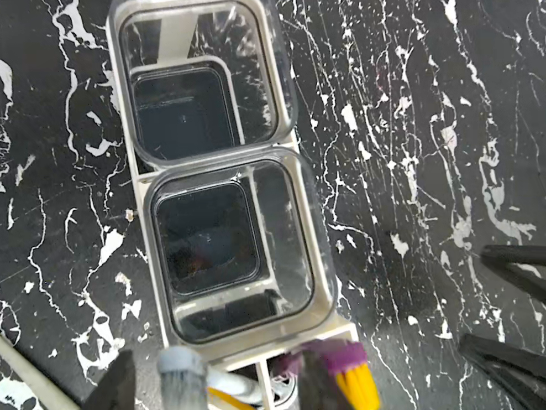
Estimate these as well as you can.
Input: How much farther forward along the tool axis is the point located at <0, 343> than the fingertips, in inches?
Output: 3.6 in
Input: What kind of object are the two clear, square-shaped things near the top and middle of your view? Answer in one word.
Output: Containers
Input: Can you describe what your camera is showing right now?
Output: Two clear square containers sit in a pale holder on a black surface with white marbled streaks, with some blurry items at the bottom and dark gripper-like parts at the right edge.
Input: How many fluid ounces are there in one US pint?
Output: 16 fluid ounces
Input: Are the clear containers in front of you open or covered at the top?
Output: They look open at the top.
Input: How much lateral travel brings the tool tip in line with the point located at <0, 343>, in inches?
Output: Left: 5.3 in
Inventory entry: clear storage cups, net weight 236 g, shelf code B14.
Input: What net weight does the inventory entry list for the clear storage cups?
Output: The listed net weight is 236 g.
